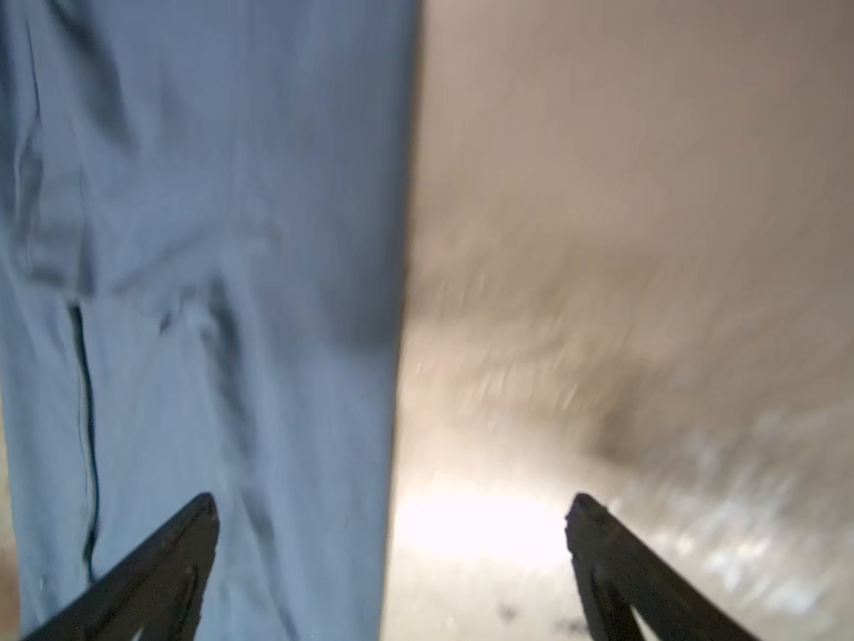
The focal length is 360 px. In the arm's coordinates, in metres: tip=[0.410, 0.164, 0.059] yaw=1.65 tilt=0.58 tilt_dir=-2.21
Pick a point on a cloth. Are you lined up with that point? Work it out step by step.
Cloth: at (183, 141)
Spot straight below the gripper: (438, 455)
Offset right in the picture ≈ -0.107 m
Offset up in the picture ≈ 0.114 m
Picture right, in the arm's axes = (cos(yaw), sin(yaw)) = (cos(1.65), sin(1.65)) = (-0.079, 0.997)
Picture up, in the arm's axes = (-sin(yaw), cos(yaw)) = (-0.997, -0.079)
Move = offset right * picture right + offset up * picture up = -0.107 * (-0.079, 0.997) + 0.114 * (-0.997, -0.079) = (-0.105, -0.116) m
Goal = tip + move = (0.410, 0.164) + (-0.105, -0.116) = (0.305, 0.048) m
Distance to move = sqrt((-0.105)^2 + (-0.116)^2) = 0.156 m
Lined up (within 0.02 m)? 0.156 >= 0.02, so no
